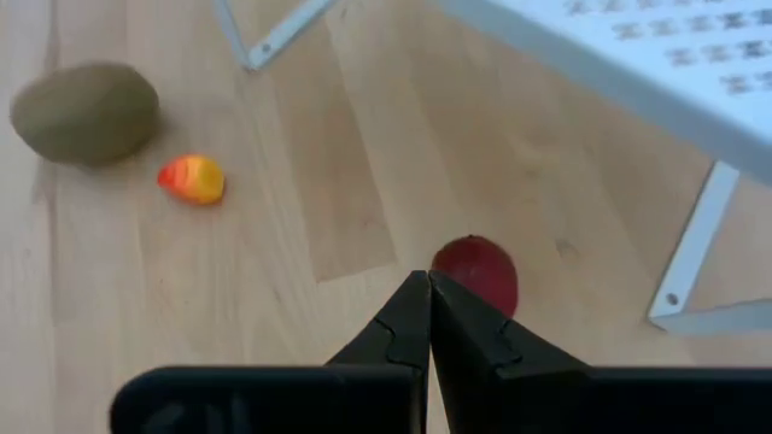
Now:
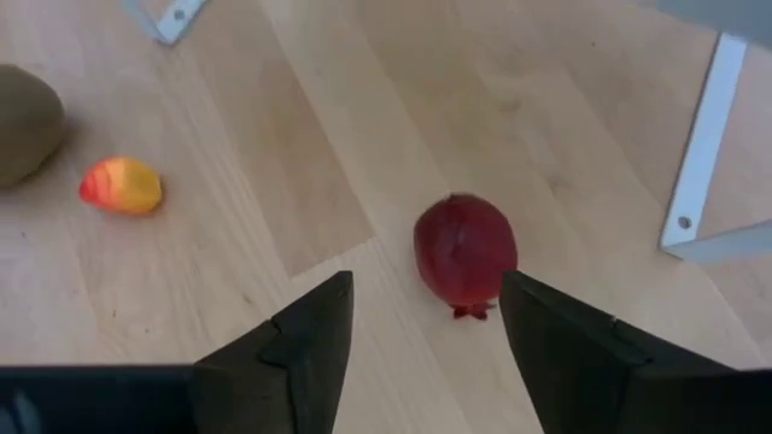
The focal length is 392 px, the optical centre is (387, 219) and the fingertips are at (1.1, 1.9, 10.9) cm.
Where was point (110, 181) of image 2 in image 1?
[187, 172]
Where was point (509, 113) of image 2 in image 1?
[531, 177]
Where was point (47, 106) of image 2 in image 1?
[151, 104]
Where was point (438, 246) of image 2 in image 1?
[452, 277]
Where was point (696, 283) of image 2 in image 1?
[674, 354]
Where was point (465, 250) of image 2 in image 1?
[473, 286]
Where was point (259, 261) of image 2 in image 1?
[293, 263]
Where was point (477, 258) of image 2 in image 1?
[483, 293]
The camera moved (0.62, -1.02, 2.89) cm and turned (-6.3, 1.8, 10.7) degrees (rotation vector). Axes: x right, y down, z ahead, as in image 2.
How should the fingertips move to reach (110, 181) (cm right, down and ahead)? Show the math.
In image 1: (187, 172)
Lens distortion: small
With the camera's turn undone = (187, 172) rotated by (6.3, -1.8, -10.7) degrees = (159, 167)
Disparity in x = 159 - 110 = 49 px
Pixels from centre = 159 - 387 = -228 px
Depth = (focal length * move right - pixels from centre * move ahead) / disparity = (392 * 0.62 - (-228) * 2.89) / 49 = (243.04 - (-658.92)) / 49 = 901.96 / 49 = 18.4 cm
Right of the camera: about -13.2 cm
Down from the camera: about -1.8 cm
From the fingertips = (right, down, depth) - fingertips = (-13.2, -1.8, 18.4) - (1.1, 1.9, 10.9) = (-14.3, -3.7, 7.5) cm
Between the fingers? no
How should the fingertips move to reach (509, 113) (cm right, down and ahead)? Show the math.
In image 1: (531, 177)
Lens distortion: small
With the camera's turn undone = (531, 177) rotated by (6.3, -1.8, -10.7) degrees = (506, 108)
Disparity in y = 108 - 113 = -5 px, too small to triangulate
Estimated depth: about 21.5 cm
Right of the camera = (x - centre x) * depth / focal length = (509 - 387) * 21.5 / 392 = 6.7 cm
Down from the camera = (y - centre y) * depth / focal length = (113 - 219) * 21.5 / 392 = -5.8 cm
From the fingertips = (right, down, depth) - fingertips = (6.7, -5.8, 21.5) - (1.1, 1.9, 10.9) = (5.6, -7.7, 10.6) cm
Between the fingers? no
